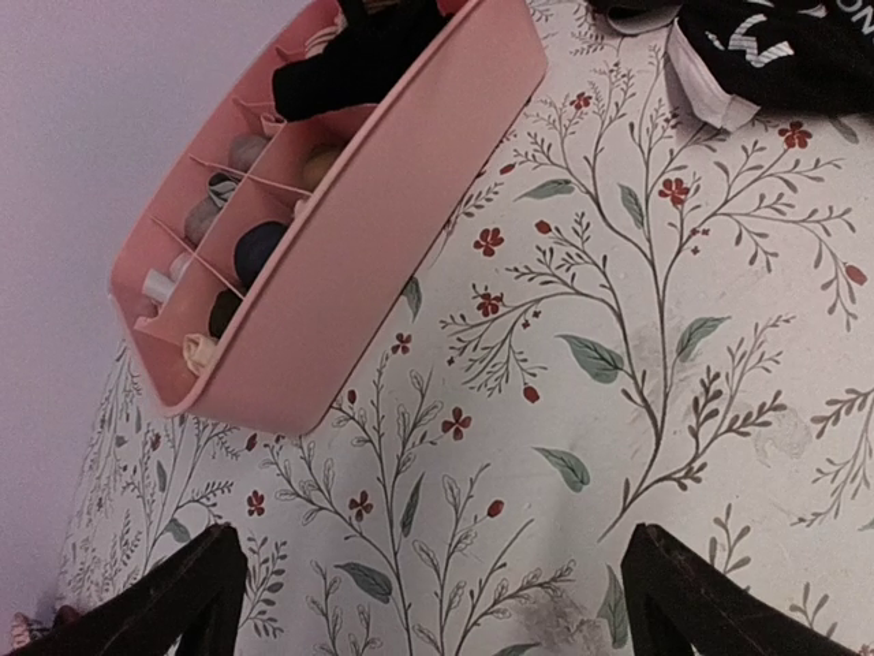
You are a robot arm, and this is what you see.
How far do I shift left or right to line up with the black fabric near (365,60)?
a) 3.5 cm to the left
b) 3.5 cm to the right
a) 3.5 cm to the left
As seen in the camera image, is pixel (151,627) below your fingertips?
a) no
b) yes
b) yes
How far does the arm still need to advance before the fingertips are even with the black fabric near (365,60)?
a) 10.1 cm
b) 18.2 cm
b) 18.2 cm
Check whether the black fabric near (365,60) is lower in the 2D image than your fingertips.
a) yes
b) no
b) no
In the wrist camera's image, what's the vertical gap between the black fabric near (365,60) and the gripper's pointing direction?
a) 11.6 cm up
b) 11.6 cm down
a) 11.6 cm up
